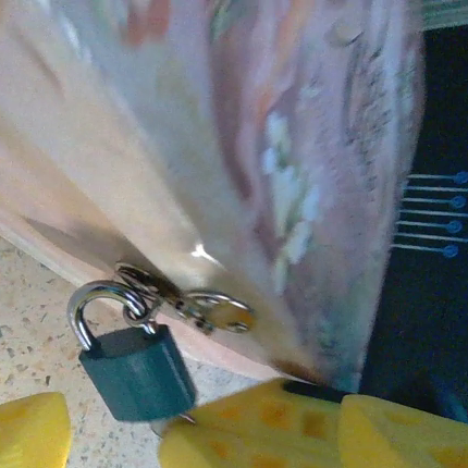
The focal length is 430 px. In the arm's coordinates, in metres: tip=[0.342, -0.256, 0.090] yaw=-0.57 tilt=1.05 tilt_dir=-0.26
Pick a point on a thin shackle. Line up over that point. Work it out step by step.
Thin shackle: pixel (106, 288)
Going straight down, the gripper lands at: (121, 388)
Gap right in the image: about -0.001 m
Gap up in the image: about 0.026 m
Image right, in the arm's axes = (cos(yaw), sin(yaw)) = (cos(-0.57), sin(-0.57)) = (0.842, -0.540)
Image up, in the arm's axes = (-sin(yaw), cos(yaw)) = (0.540, 0.842)
Move = gap right * image right + gap up * image up = -0.001 * (0.842, -0.540) + 0.026 * (0.540, 0.842) = (0.013, 0.022) m
New position = tip + move = (0.342, -0.256) + (0.013, 0.022) = (0.355, -0.234) m
Length of the move = sqrt(0.013^2 + 0.022^2) = 0.026 m
Lined up before the move (within 0.02 m)? 0.026 >= 0.02, so no
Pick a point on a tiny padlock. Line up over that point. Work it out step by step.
Tiny padlock: pixel (135, 367)
Going straight down, the gripper lands at: (121, 388)
Gap right in the image: about 0.003 m
Gap up in the image: about 0.005 m
Image right, in the arm's axes = (cos(yaw), sin(yaw)) = (cos(-0.57), sin(-0.57)) = (0.842, -0.540)
Image up, in the arm's axes = (-sin(yaw), cos(yaw)) = (0.540, 0.842)
Move = gap right * image right + gap up * image up = 0.003 * (0.842, -0.540) + 0.005 * (0.540, 0.842) = (0.005, 0.003) m
New position = tip + move = (0.342, -0.256) + (0.005, 0.003) = (0.347, -0.253) m
Length of the move = sqrt(0.005^2 + 0.003^2) = 0.006 m
Lined up before the move (within 0.02 m)? 0.006 < 0.02, so yes
